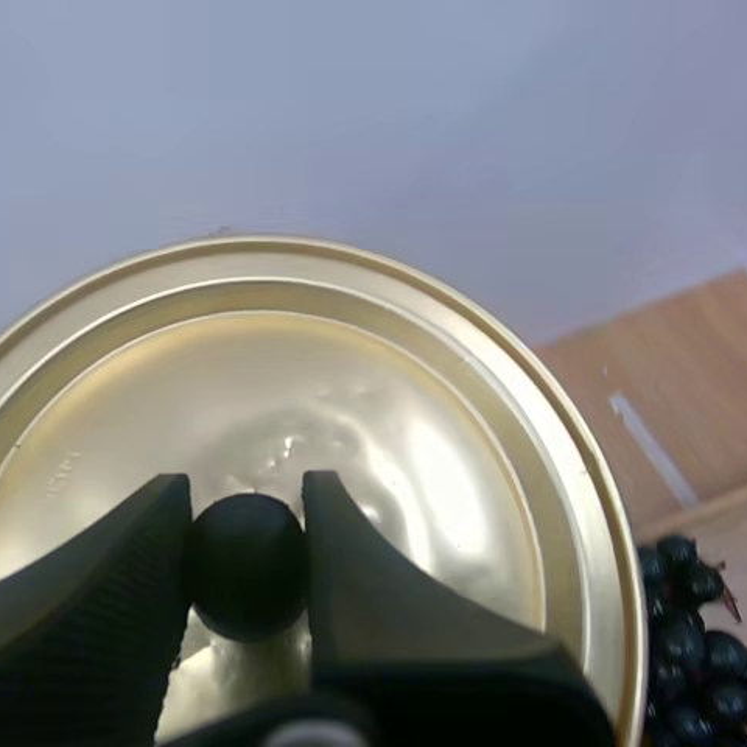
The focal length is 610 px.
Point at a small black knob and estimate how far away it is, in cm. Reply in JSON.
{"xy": [248, 548], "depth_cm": 11.2}
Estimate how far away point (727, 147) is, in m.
0.339
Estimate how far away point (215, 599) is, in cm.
11.2
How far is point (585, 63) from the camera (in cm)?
25.1
